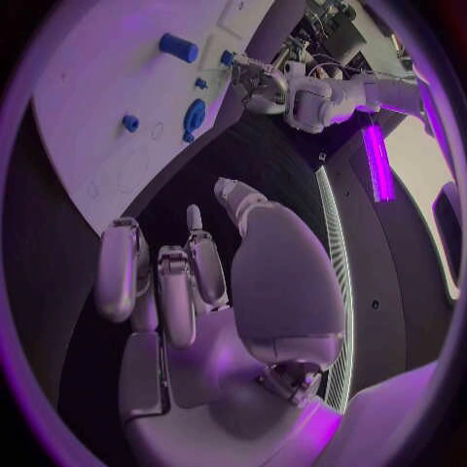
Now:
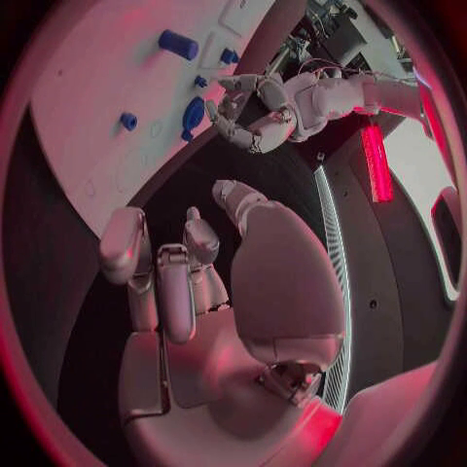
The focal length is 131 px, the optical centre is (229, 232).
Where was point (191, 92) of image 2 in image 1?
[191, 94]
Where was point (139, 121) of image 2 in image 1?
[141, 122]
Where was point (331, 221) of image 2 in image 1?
[333, 221]
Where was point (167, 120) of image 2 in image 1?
[168, 122]
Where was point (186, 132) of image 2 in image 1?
[187, 134]
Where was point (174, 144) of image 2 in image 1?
[175, 146]
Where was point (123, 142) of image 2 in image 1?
[125, 144]
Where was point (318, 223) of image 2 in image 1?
[320, 223]
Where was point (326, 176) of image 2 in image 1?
[327, 176]
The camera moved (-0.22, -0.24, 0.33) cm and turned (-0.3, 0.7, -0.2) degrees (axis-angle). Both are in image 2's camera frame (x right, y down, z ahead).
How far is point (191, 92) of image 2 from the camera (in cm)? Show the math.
Match in image 1: (191, 94)
Lens distortion: too large to triangulate
Estimated depth ≈ 17.5 cm
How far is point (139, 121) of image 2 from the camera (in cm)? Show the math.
Match in image 1: (141, 122)
Lens distortion: too large to triangulate
Estimated depth ≈ 12.1 cm
